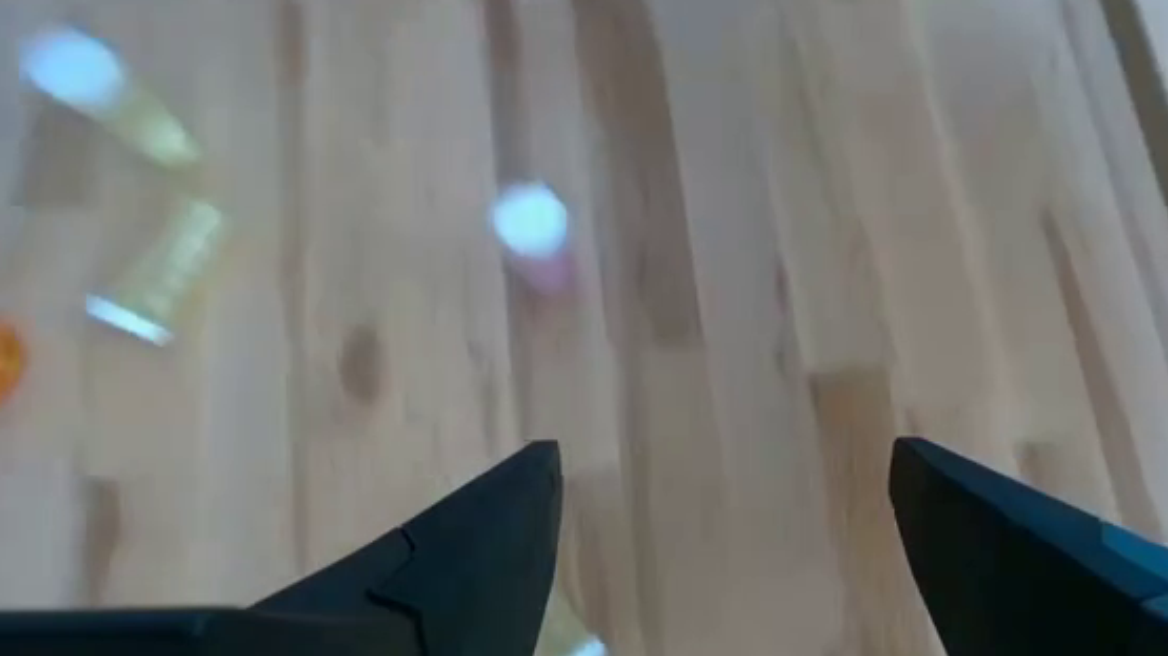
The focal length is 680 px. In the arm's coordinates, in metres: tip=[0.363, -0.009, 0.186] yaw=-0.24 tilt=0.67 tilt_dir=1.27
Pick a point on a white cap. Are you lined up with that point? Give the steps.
White cap: pixel (529, 215)
Spot straight below the gripper: (674, 529)
Offset right in the picture ≈ -0.059 m
Offset up in the picture ≈ 0.110 m
Picture right, in the arm's axes = (cos(yaw), sin(yaw)) = (cos(-0.24), sin(-0.24)) = (0.971, -0.238)
Picture up, in the arm's axes = (-sin(yaw), cos(yaw)) = (0.238, 0.971)
Move = offset right · picture right + offset up · picture up = -0.059 · (0.971, -0.238) + 0.110 · (0.238, 0.971) = (-0.031, 0.121) m
Goal = tip + move = (0.363, -0.009) + (-0.031, 0.121) = (0.332, 0.112) m
Length of the move = √((-0.031)² + 0.121²) = 0.125 m
Lined up (within 0.02 m)? 0.125 ≥ 0.02, so no
